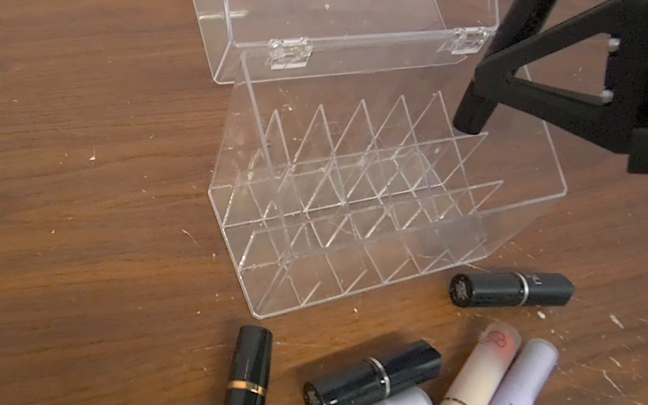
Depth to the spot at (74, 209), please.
0.248 m
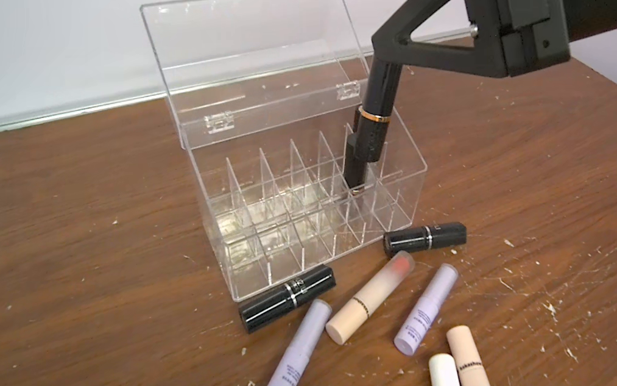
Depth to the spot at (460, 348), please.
0.296 m
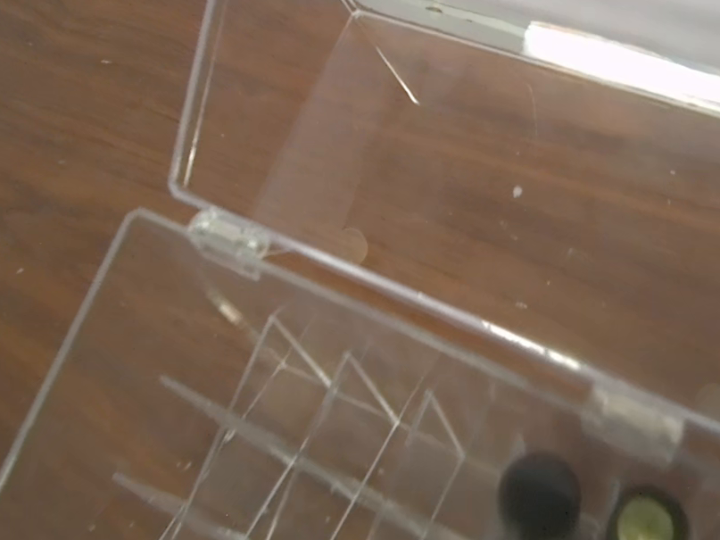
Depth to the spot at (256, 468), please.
0.257 m
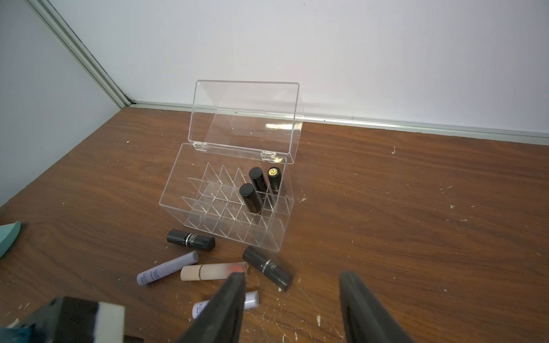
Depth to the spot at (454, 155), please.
0.365 m
